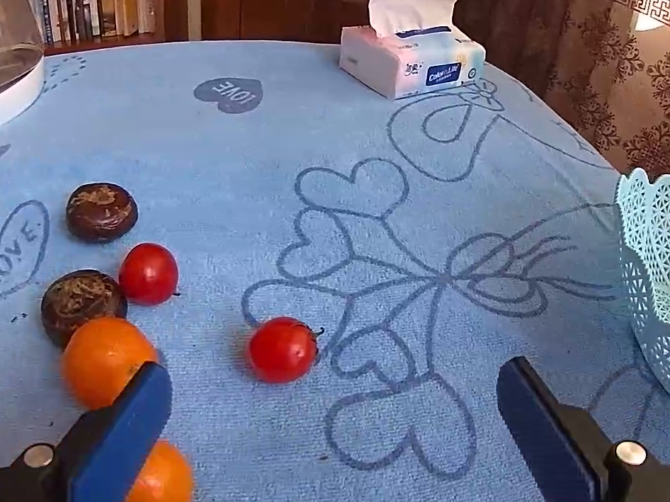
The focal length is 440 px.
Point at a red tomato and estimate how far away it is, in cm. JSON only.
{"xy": [147, 277], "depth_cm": 18.2}
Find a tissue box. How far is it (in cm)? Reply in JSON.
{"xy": [403, 64], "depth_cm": 36.3}
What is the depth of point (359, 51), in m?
0.398
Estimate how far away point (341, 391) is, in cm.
17.5
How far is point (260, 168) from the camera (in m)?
0.281
